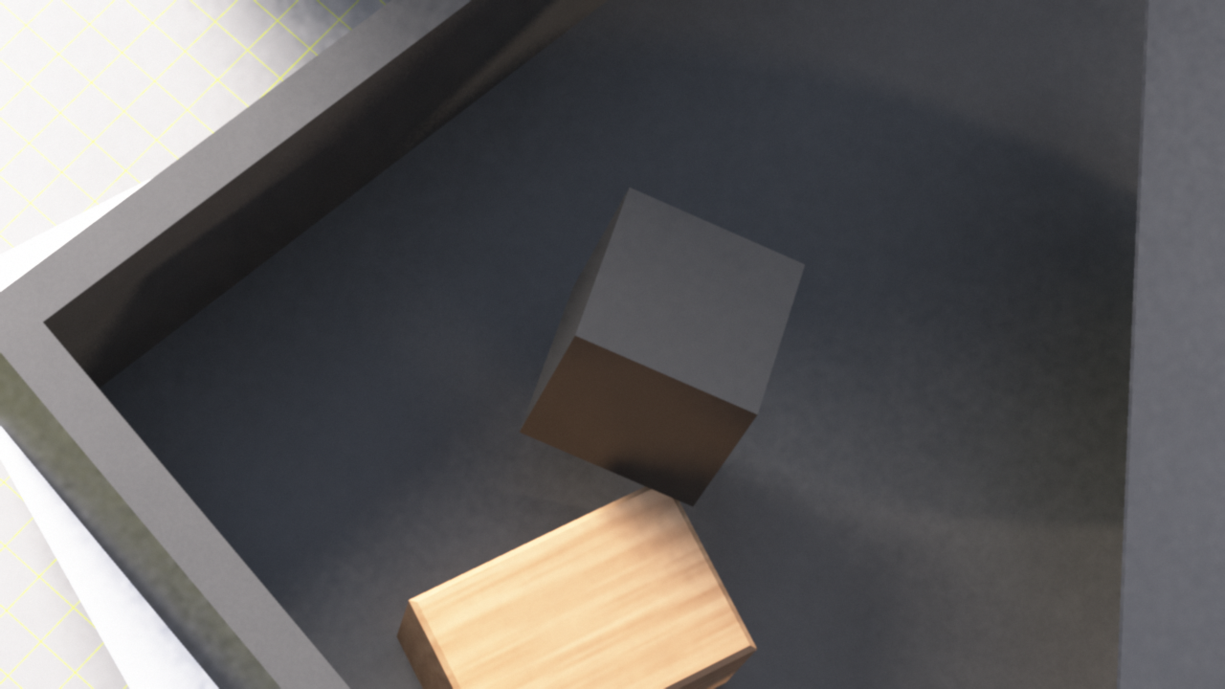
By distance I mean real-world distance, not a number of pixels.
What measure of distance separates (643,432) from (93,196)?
5.63 inches

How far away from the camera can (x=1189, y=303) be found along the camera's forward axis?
0.60 m

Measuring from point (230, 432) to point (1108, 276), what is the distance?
198mm

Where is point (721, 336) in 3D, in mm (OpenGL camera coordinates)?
(21, 2, -601)

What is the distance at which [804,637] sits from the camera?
66.2 cm

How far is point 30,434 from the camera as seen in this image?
0.63 meters

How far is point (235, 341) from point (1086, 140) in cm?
19.7

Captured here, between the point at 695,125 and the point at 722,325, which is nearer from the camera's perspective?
the point at 722,325

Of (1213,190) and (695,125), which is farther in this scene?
(695,125)

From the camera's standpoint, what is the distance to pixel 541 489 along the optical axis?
2.178 feet

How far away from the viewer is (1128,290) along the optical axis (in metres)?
0.69

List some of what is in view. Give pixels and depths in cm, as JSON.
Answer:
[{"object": "block", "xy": [585, 611], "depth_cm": 61.6}]

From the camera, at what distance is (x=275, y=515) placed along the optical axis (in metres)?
0.66

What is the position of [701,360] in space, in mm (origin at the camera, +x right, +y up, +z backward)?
(17, -3, -597)

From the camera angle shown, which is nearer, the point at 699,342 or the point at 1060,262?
the point at 699,342

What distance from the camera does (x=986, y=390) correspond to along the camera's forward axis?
68.3cm

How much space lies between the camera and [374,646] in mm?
650

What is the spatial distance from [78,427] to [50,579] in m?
0.08
